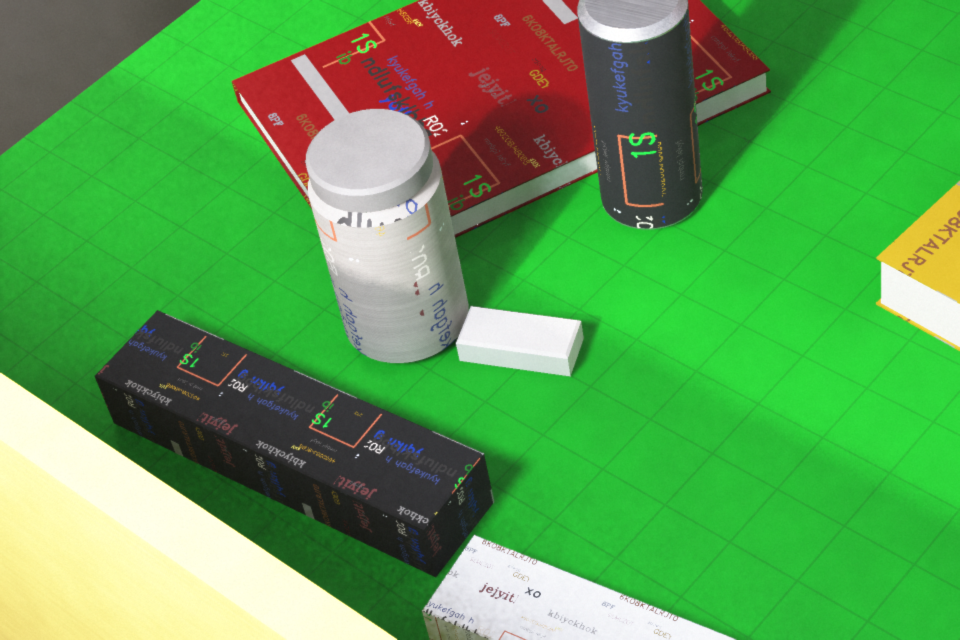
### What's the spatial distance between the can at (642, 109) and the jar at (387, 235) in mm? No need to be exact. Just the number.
145

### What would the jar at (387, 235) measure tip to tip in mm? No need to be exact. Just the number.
129

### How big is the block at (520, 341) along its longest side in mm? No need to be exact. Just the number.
59

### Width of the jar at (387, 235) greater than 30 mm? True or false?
True

